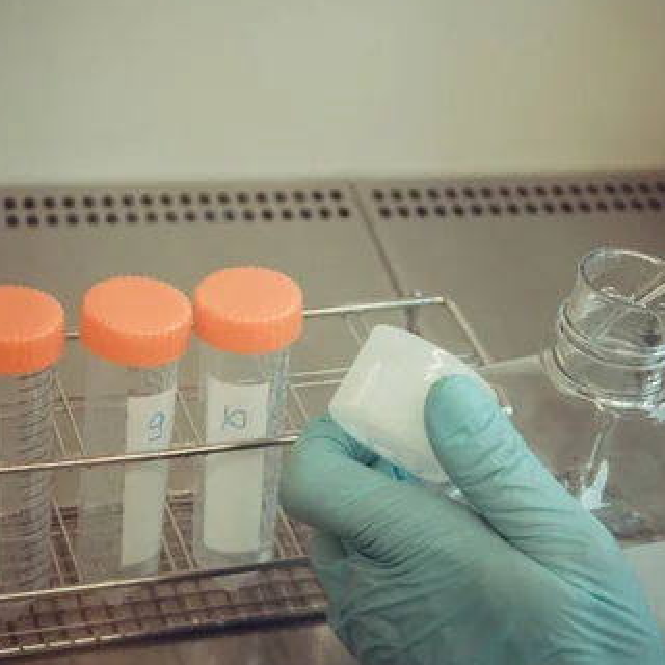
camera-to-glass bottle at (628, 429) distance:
63.7 cm.
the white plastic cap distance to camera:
59.7 cm.
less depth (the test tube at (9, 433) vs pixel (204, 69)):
The test tube at (9, 433).
